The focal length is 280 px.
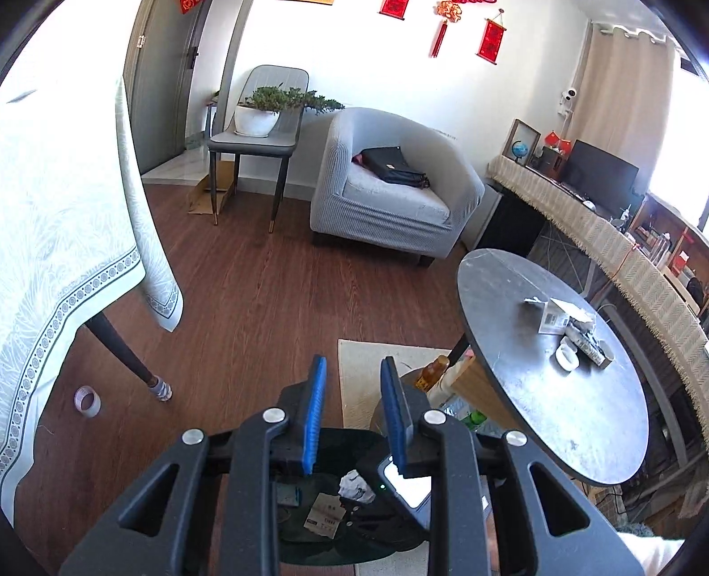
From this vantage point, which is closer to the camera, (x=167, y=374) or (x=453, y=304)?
(x=167, y=374)

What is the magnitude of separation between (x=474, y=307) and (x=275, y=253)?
1.01 metres

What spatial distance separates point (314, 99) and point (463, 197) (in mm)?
861

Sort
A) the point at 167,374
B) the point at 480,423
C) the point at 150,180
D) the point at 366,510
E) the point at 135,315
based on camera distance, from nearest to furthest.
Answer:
1. the point at 366,510
2. the point at 480,423
3. the point at 167,374
4. the point at 135,315
5. the point at 150,180

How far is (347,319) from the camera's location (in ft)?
3.21

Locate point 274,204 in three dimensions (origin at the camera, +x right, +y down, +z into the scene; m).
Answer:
(-0.373, -0.396, 1.216)

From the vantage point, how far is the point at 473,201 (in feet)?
3.51

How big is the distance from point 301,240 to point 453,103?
1.24m

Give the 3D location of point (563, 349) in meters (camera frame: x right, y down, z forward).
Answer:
(0.289, 0.083, 0.291)

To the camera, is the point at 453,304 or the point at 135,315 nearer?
the point at 135,315

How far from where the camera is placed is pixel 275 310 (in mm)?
920

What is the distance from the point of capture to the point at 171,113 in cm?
159.7

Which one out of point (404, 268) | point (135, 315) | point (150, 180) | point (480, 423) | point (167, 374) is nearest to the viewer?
point (480, 423)

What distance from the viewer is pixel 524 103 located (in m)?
1.26

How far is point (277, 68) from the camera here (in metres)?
1.10

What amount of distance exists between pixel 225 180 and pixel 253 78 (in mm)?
640

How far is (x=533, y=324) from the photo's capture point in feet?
1.07

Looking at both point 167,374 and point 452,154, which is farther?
point 452,154

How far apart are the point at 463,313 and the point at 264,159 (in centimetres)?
159.5

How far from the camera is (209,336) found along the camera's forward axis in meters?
0.76

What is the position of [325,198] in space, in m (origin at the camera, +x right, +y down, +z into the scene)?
(-0.118, -0.364, 1.077)

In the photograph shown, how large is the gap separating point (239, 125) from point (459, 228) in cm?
113.7

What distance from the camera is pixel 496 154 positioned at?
1.53 metres
